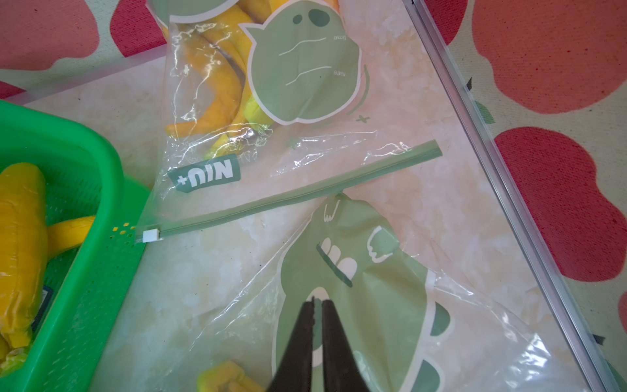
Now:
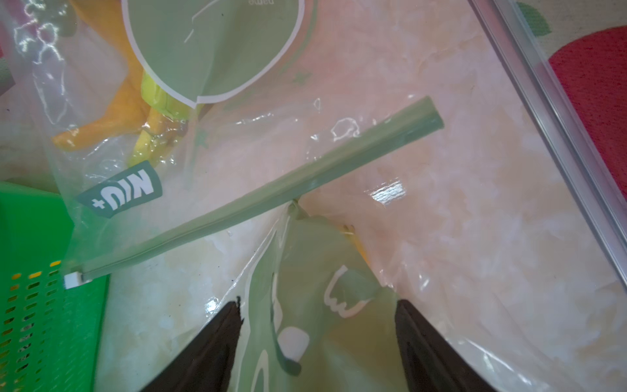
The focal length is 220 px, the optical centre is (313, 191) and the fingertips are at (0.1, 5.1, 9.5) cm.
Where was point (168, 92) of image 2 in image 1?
[264, 111]
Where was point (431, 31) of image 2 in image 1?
[424, 107]
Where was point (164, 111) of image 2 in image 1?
[253, 124]
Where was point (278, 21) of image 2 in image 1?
[345, 85]
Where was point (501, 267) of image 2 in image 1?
[466, 271]
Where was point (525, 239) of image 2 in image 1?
[481, 251]
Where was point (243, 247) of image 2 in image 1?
[274, 238]
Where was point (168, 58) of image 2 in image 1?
[271, 92]
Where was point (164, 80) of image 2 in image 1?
[264, 104]
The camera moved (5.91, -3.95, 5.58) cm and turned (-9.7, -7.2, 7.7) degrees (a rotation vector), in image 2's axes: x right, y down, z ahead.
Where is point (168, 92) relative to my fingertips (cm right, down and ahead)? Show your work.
Same point in image 1: (264, 111)
Lens distortion: small
With the camera's turn undone = (264, 111) rotated by (9.7, 7.2, -7.7) degrees = (276, 74)
Parallax in x = 276 - 168 = 108 px
Pixels from centre = 276 - 313 = -37 px
Depth = (focal length * move right - pixels from centre * move ahead) / parallax = (220 * 5.91 - (-37) * 5.58) / 108 = (1300.2 - (-206.46)) / 108 = 1506.66 / 108 = 14.0 cm
Right of the camera: about -9.3 cm
Down from the camera: about -5.9 cm
From the fingertips = (right, down, depth) - fingertips = (-9.3, -5.9, 14.0) - (0.1, 5.1, 9.5) = (-9.4, -11.0, 4.5) cm
Is that point where the fingertips would close? no
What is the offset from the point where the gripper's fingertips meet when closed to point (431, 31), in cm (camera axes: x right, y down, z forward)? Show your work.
Same point in image 1: (424, 107)
Lens distortion: small
With the camera's turn undone = (424, 107) rotated by (9.7, 7.2, -7.7) degrees = (457, 33)
Parallax in x = 457 - 431 = 26 px
Pixels from centre = 457 - 313 = 144 px
Depth = (focal length * move right - pixels from centre * move ahead) / parallax = (220 * 5.91 - 144 * 5.58) / 26 = (1300.2 - 803.52) / 26 = 496.68 / 26 = 19.1 cm
Right of the camera: about 10.3 cm
Down from the camera: about -13.0 cm
From the fingertips = (right, down, depth) - fingertips = (10.3, -13.0, 19.1) - (0.1, 5.1, 9.5) = (10.2, -18.1, 9.6) cm
Is that point where the fingertips would close? no
